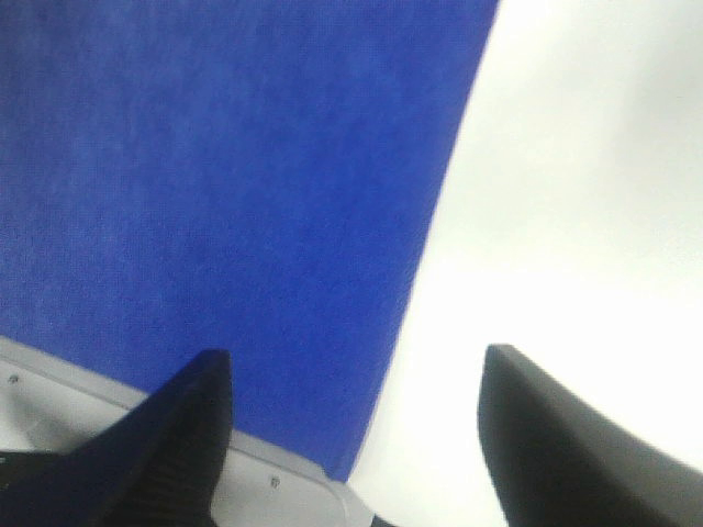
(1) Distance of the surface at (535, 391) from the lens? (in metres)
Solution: 0.096 metres or so.
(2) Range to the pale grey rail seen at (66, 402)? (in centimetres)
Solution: Roughly 30.0 centimetres.
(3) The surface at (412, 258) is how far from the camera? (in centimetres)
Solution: Approximately 24.9 centimetres.
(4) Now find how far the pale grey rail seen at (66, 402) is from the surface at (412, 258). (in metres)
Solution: Best guess: 0.204 metres.
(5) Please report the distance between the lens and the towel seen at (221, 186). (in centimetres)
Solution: Approximately 25.3 centimetres.
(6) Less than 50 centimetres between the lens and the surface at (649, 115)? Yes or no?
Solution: yes
